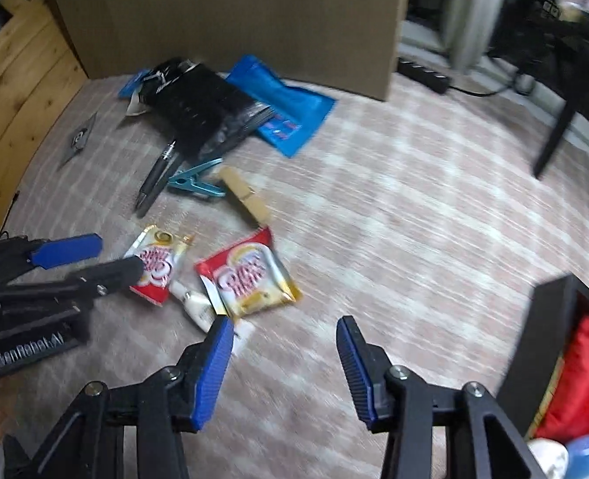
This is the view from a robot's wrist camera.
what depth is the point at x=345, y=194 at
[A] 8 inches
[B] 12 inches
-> [A]
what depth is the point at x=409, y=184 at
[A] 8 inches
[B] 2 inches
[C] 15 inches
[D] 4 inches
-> [A]
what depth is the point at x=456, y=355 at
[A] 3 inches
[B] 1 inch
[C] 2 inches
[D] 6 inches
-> [D]
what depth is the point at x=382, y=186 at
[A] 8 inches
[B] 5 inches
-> [A]
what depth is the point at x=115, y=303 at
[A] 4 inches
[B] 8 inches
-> [B]
